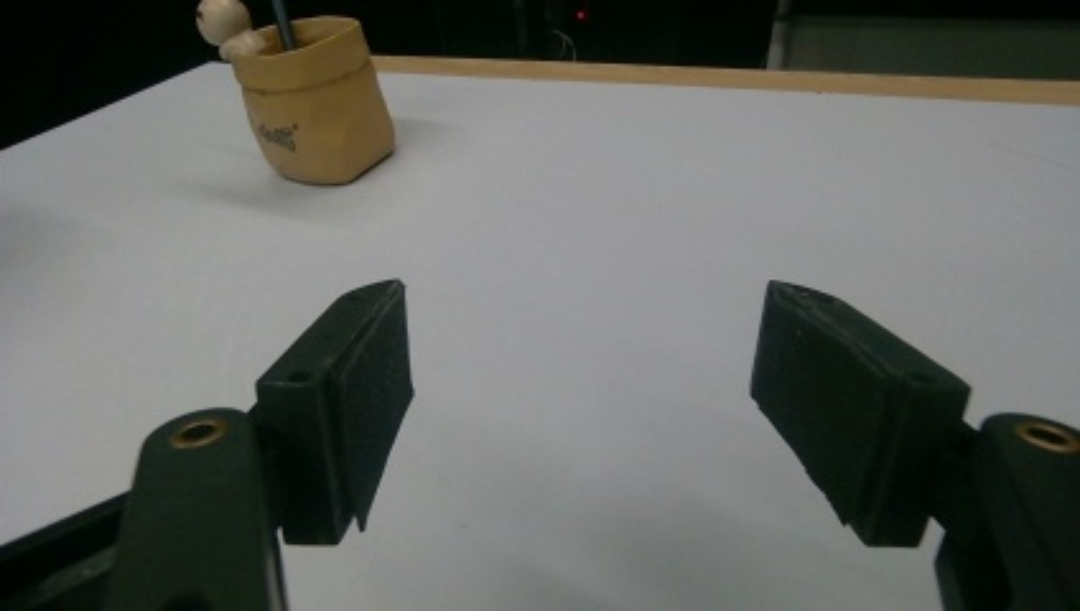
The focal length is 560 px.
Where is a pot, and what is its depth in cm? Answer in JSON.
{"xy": [314, 100], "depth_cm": 29.5}
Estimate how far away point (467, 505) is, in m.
0.159
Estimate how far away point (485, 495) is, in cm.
16.0
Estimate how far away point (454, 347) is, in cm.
21.0
